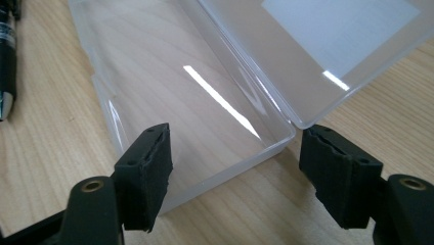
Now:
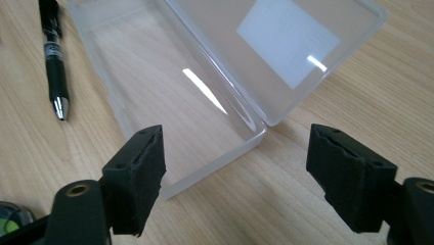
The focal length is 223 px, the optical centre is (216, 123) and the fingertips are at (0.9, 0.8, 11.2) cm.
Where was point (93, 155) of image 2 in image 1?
[36, 168]
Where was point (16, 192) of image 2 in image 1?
out of view
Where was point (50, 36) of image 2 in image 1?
[3, 16]
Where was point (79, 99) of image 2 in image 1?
[29, 95]
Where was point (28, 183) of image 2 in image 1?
out of view
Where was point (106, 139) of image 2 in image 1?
[57, 147]
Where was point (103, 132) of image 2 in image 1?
[54, 138]
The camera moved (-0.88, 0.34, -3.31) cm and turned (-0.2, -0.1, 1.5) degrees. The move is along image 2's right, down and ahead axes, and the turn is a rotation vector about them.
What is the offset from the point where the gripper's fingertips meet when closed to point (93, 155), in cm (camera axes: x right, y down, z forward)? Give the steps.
Same point in image 1: (36, 168)
Lens distortion: small
With the camera's turn undone = (36, 168) rotated by (0.2, 0.1, -1.5) degrees = (38, 172)
Disparity in x = 38 − 93 = -55 px
Pixels from centre = 38 − 216 = -178 px
Depth = (focal length × move right − pixels from centre × move ahead) ÷ disparity = (223 × (-0.88) − (-178) × (-3.31)) ÷ (-55) = (-196.24 − 589.18) ÷ (-55) = -785.42 ÷ (-55) = 14.3 cm
Right of the camera = (x − centre x) × depth ÷ focal length = (93 − 216) × 14.3 ÷ 223 = -7.9 cm
Down from the camera = (y − centre y) × depth ÷ focal length = (155 − 123) × 14.3 ÷ 223 = 2.1 cm
From the fingertips = (right, down, depth) − fingertips = (-7.9, 2.1, 14.3) − (0.9, 0.8, 11.2) = (-8.8, 1.3, 3.1) cm
If I closed now, would that point be between the fingertips? no
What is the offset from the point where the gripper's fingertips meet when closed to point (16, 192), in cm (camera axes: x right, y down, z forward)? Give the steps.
Same point in image 1: out of view, so can't triangulate
Depth by eye ≈ 13.2 cm
Right of the camera = (x − centre x) × depth ÷ focal length = (16 − 216) × 13.2 ÷ 223 = -11.8 cm
Down from the camera = (y − centre y) × depth ÷ focal length = (192 − 123) × 13.2 ÷ 223 = 4.1 cm
From the fingertips = (right, down, depth) − fingertips = (-11.8, 4.1, 13.2) − (0.9, 0.8, 11.2) = (-12.7, 3.3, 2.0) cm
If I closed now, would that point be between the fingertips? no
